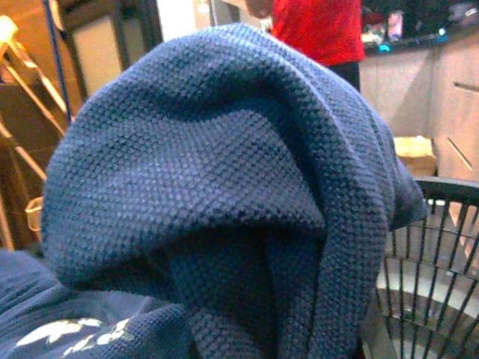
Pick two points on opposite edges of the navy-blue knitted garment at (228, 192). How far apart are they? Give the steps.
Actual span ≈ 6.6 cm
Endpoints: (80, 113), (377, 272)
Apparent span = √((377 - 80)² + (272 - 113)²) = 337 px
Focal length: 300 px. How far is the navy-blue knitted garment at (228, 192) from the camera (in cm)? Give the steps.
Depth = focal length × actual span / apparent span = 300 × 6.6 / 337 = 5.9 cm
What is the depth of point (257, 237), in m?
0.061
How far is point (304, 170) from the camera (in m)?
0.061
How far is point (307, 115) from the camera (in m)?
0.059
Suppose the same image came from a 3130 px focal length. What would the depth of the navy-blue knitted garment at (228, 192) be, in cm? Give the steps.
Depth = focal length × actual span / apparent span = 3130 × 6.6 / 337 = 61.3 cm
